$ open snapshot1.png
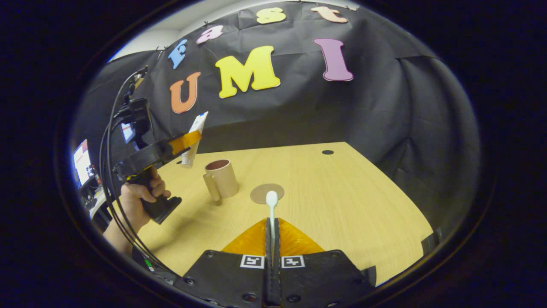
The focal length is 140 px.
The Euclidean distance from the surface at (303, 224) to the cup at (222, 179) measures 23 cm.
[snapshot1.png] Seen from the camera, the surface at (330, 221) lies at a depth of 23 cm.
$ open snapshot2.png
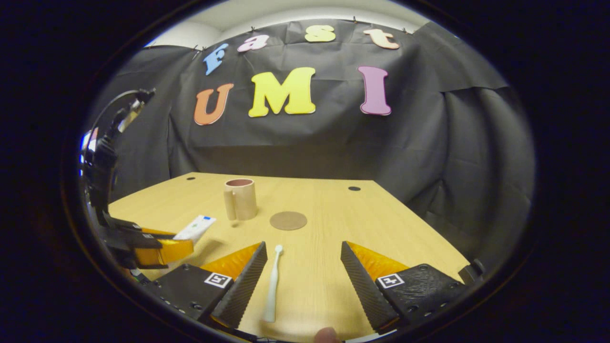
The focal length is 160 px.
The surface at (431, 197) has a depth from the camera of 62 cm.
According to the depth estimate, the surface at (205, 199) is 44 cm from the camera.
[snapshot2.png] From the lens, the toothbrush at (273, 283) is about 16 cm away.
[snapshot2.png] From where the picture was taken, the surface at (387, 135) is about 64 cm away.
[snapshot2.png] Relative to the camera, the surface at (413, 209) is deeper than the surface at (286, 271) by 48 cm.
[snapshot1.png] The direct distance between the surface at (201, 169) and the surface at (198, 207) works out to 31 cm.
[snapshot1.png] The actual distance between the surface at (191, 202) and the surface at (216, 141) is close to 54 cm.
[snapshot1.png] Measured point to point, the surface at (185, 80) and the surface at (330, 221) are 122 cm apart.
